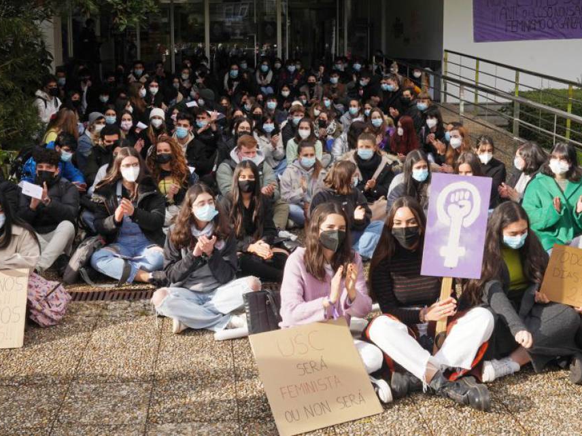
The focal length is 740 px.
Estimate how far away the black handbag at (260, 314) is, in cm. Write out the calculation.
Edge pixels: (262, 289), (262, 332)
Actual size ≈ 30.0 cm
Size in pixels = 332 - 289 = 43 px
Distance from the camera = focal length × actual size / size in pixels = 740 × 30.0 / 43 = 516.3 cm
